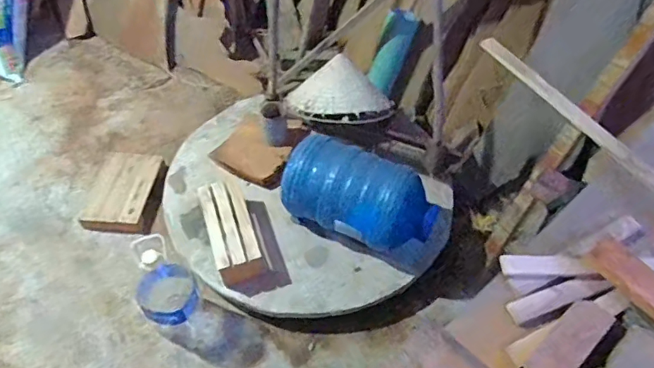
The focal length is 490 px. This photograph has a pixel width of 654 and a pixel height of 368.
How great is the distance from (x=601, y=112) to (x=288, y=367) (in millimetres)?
1167

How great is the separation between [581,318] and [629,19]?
0.931 meters

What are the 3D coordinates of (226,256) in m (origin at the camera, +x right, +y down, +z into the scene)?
(-0.291, 0.210, 1.431)

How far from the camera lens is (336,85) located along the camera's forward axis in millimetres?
1638

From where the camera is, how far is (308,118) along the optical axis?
5.494 ft

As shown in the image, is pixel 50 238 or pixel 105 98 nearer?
pixel 50 238

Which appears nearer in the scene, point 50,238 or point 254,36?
point 50,238

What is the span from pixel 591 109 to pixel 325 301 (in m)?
0.982

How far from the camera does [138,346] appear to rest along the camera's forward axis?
1449 millimetres

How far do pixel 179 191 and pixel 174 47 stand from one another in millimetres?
846

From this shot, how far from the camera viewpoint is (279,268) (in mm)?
1546

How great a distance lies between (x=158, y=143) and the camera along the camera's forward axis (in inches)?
77.48

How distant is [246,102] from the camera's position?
2.064m

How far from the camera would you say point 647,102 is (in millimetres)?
1292

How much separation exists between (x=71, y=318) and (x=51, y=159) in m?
0.711

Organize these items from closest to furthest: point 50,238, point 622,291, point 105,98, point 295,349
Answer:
point 622,291
point 295,349
point 50,238
point 105,98

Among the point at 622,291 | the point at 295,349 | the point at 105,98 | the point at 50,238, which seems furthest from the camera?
the point at 105,98

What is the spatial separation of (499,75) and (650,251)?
0.866m

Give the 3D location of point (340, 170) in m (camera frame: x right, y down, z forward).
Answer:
(0.040, -0.040, 1.451)

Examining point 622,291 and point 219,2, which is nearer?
point 622,291

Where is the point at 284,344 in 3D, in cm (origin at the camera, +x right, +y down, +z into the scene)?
(-12.5, 47.1, 144.6)

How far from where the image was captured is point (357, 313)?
4.988 ft

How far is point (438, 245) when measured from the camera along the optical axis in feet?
5.171
